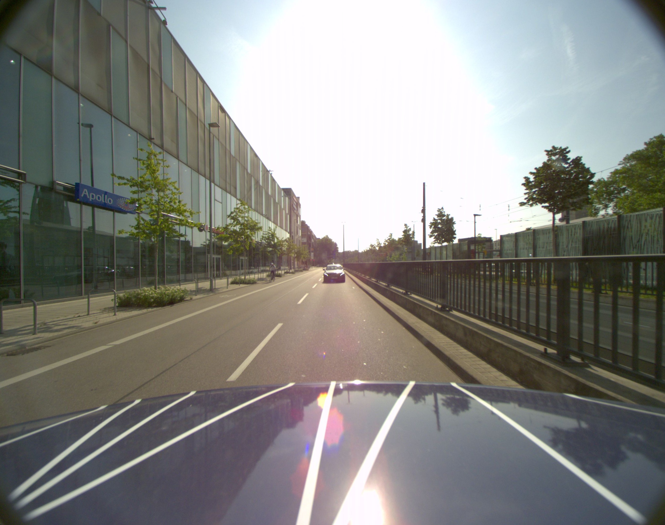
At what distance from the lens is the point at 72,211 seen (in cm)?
1001

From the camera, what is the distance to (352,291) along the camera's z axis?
1362 centimetres

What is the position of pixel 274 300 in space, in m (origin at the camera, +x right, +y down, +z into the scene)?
(-2.76, 1.64, 10.97)

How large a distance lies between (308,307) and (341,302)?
5.16 ft

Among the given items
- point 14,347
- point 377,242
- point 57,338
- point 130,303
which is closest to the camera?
point 14,347

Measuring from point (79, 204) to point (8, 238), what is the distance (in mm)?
3050

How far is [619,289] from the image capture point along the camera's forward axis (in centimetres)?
176

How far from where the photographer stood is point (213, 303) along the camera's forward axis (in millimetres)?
10617

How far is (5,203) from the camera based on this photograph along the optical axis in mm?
10622

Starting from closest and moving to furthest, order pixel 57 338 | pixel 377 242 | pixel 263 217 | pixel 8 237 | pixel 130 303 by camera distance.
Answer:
pixel 57 338 → pixel 130 303 → pixel 8 237 → pixel 263 217 → pixel 377 242

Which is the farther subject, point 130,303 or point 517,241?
point 517,241

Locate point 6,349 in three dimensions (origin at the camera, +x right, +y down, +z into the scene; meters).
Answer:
(-7.15, 1.83, 5.09)

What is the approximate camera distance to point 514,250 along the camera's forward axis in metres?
13.6

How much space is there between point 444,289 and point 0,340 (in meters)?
10.4

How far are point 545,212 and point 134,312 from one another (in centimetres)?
1689

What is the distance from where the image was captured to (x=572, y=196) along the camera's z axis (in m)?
9.27

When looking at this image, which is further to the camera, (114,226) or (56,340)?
(114,226)

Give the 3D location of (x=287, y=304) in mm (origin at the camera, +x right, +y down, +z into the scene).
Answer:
(-1914, 1643, 9731)

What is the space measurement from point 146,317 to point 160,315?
0.40m

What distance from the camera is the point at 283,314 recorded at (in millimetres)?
7755

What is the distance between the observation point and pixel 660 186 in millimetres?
27978

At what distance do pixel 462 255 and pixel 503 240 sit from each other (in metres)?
4.92

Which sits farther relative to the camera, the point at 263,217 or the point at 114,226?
the point at 263,217
